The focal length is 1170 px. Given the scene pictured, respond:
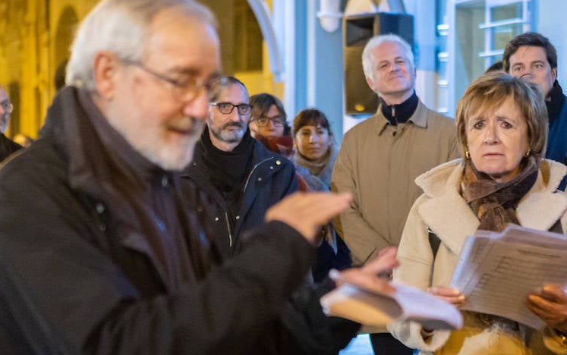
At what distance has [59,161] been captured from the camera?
7.06 feet

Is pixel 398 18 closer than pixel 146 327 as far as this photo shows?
No

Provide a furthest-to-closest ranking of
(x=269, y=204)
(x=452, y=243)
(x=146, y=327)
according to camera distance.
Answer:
1. (x=269, y=204)
2. (x=452, y=243)
3. (x=146, y=327)

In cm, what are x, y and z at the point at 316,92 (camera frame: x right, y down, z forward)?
(45, -115, 1601)

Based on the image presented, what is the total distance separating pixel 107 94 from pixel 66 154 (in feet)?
0.45

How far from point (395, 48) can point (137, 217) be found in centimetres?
415

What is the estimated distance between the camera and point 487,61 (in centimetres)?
1165

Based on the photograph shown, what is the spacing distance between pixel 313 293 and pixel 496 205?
1396 mm

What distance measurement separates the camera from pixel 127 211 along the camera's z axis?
213cm

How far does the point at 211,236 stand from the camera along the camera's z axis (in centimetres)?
252

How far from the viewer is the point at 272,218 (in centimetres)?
204

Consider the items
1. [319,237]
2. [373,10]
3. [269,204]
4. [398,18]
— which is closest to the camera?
[319,237]

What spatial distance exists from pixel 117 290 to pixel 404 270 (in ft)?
6.25

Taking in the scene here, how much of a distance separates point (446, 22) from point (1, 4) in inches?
1270

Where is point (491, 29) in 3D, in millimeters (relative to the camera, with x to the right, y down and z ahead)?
(2036, -1452, 11457)

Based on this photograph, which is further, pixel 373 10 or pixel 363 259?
pixel 373 10

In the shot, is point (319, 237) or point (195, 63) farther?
point (319, 237)

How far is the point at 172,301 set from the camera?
1.97 meters

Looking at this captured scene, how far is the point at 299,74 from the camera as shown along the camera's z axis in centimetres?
1636

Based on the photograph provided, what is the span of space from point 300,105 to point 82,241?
1425cm

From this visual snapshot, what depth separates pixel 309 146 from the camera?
7.56 meters

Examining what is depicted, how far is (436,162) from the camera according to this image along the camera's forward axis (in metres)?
5.98

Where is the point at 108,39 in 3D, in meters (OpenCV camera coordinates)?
(-0.32, -0.25, 2.17)
